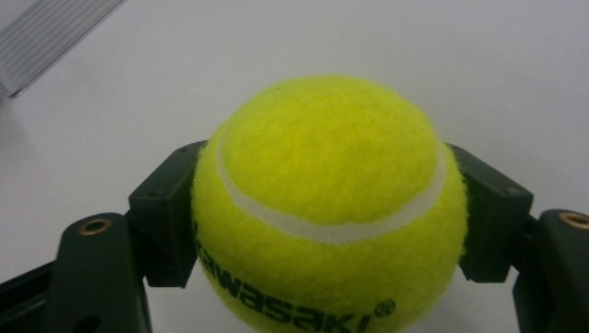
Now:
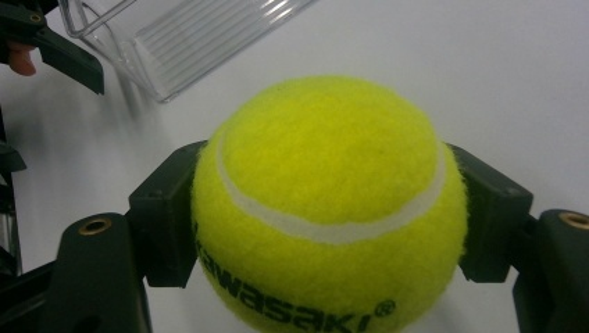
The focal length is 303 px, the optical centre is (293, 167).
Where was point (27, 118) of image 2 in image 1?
out of view
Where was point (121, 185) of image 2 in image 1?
out of view
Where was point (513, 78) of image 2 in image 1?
[269, 19]
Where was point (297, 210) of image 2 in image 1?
moved
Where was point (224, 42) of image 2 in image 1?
[65, 38]
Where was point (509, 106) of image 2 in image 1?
[265, 39]
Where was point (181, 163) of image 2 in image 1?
on the gripper
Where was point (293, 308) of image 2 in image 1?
on the gripper
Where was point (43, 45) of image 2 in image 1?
moved
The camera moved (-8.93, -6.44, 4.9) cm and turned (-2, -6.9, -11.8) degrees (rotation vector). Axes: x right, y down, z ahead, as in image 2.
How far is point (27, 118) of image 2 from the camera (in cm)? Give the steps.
Same point in image 1: out of view, so can't triangulate
Depth by eye ≈ 27.9 cm
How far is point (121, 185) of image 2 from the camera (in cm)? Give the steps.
Same point in image 1: out of view, so can't triangulate
Depth by eye ≈ 21.3 cm
